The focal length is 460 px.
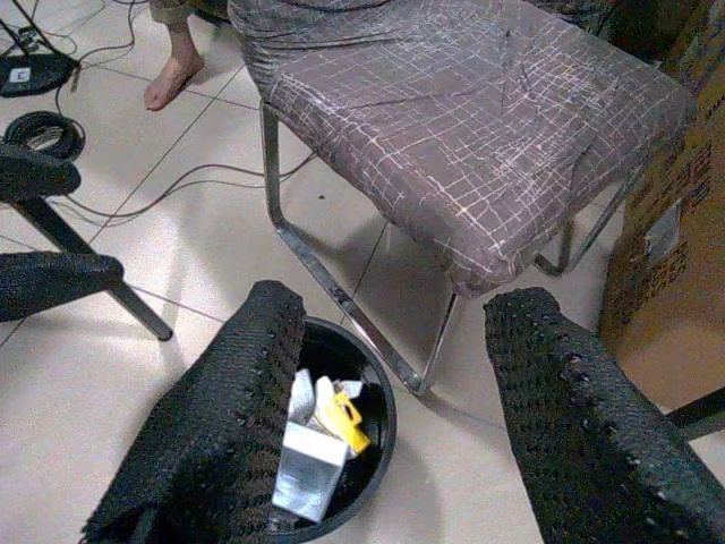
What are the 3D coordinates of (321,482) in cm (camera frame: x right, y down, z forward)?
(-5.1, 26.4, 56.6)

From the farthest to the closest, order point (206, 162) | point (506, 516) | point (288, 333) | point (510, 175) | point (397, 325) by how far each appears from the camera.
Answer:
point (206, 162)
point (397, 325)
point (506, 516)
point (510, 175)
point (288, 333)

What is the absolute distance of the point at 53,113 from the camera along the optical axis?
1.066 m

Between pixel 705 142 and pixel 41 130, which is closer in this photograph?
pixel 705 142

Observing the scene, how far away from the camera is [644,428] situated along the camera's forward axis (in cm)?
5.9

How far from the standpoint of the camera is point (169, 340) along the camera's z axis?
0.815m

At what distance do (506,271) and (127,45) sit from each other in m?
1.278

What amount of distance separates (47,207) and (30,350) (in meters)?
0.436

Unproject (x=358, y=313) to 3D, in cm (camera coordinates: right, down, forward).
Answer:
(-0.7, 8.3, 83.2)

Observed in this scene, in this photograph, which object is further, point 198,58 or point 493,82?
point 198,58

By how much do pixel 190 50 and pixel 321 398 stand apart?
3.121 ft

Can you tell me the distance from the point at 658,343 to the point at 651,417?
67.1cm

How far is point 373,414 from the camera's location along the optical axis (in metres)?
0.567

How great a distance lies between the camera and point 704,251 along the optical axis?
56.9 cm

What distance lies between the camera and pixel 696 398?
68.4cm

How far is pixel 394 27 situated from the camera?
23.93 inches

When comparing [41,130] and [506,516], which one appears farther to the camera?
[41,130]

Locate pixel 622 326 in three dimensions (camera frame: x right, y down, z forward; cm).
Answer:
(41.6, 9.5, 73.2)

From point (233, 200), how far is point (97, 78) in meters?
0.568

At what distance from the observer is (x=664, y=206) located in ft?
2.413

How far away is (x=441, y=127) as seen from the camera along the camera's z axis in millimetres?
495

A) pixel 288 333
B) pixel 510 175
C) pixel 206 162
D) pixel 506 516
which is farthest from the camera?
pixel 206 162

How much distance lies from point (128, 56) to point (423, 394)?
115.8cm
